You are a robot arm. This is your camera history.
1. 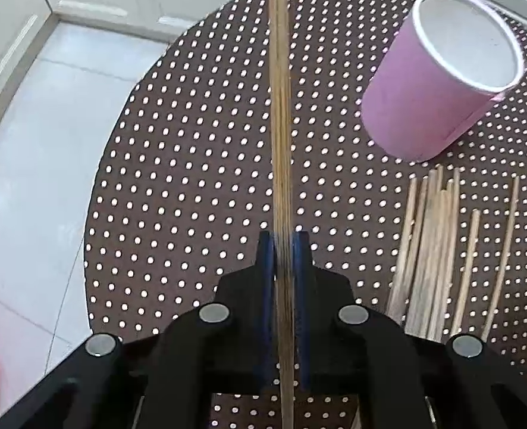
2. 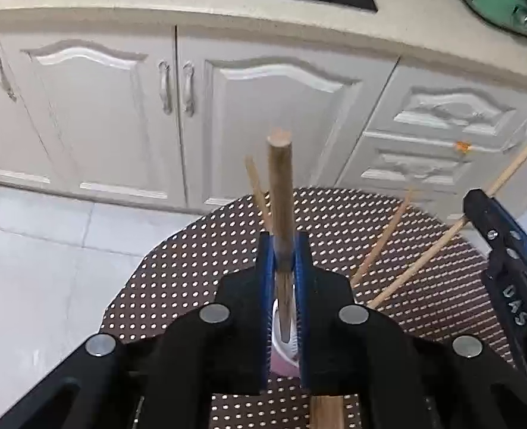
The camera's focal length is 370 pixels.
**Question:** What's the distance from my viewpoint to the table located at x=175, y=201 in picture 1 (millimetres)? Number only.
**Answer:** 247

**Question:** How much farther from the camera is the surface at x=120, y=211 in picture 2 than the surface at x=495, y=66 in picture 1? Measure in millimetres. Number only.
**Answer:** 967

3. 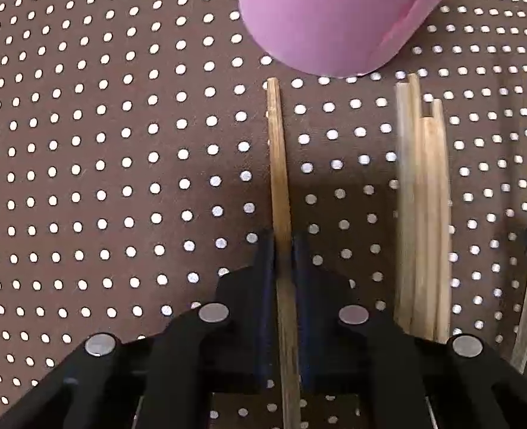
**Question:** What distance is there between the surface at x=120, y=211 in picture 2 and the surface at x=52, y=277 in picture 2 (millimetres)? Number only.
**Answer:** 324

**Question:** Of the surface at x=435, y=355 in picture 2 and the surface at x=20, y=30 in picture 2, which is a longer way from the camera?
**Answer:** surface at x=20, y=30 in picture 2

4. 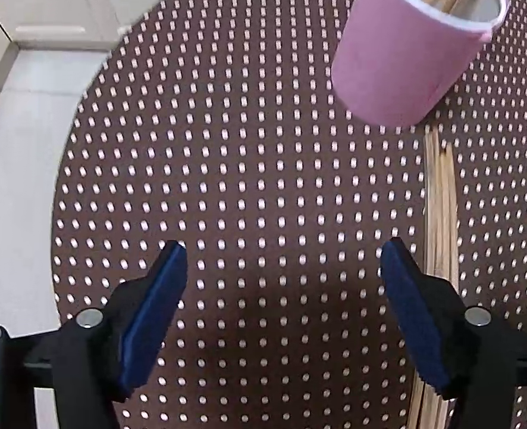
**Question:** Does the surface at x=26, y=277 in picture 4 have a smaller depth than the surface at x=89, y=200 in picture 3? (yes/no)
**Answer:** No

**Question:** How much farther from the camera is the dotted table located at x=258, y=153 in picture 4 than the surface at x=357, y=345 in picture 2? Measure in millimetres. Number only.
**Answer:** 149

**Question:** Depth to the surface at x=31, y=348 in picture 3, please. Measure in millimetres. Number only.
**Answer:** 121

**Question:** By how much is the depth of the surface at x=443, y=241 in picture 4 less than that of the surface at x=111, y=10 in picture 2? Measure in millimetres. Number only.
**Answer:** 280

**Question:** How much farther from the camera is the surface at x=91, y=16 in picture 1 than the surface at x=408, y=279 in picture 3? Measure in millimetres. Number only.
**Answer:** 834

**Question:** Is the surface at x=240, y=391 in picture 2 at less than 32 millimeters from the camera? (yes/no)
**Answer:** No

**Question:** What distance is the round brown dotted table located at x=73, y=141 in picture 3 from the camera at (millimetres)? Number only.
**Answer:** 127

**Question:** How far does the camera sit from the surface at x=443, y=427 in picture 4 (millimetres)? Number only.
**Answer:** 185

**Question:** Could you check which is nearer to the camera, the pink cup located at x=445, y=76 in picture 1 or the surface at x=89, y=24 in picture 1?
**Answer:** pink cup located at x=445, y=76 in picture 1

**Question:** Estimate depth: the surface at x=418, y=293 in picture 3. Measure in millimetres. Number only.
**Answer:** 124

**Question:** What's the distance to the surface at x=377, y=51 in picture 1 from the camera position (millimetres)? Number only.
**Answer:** 286

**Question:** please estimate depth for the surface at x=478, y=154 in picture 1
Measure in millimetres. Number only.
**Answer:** 269

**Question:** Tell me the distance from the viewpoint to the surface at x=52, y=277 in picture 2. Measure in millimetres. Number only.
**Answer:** 1025

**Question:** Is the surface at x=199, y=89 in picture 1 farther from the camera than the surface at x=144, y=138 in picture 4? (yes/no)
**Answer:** Yes

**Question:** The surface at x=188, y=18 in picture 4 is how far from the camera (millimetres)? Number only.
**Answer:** 248

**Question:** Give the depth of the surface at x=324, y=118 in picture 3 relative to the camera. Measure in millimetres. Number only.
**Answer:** 131

